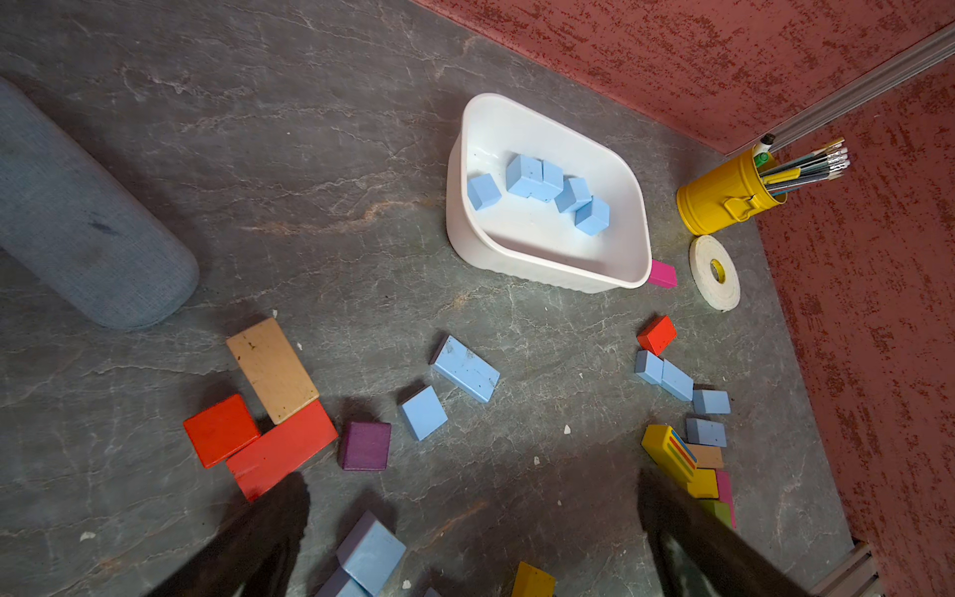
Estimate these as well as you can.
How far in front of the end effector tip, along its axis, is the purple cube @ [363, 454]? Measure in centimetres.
9.5 cm.
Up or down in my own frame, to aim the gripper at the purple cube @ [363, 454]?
Down.
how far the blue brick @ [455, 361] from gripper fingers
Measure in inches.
7.8 in.
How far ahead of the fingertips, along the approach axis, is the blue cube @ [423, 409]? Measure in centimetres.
14.0 cm.
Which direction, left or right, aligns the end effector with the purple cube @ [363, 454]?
Left.
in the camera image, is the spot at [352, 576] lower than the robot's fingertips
Yes.
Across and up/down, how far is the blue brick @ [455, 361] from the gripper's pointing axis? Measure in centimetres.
1.6 cm left / 9.3 cm down.
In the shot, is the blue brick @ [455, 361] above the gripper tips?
Yes.
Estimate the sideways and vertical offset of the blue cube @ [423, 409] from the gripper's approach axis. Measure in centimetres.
4.1 cm left / 11.0 cm down.
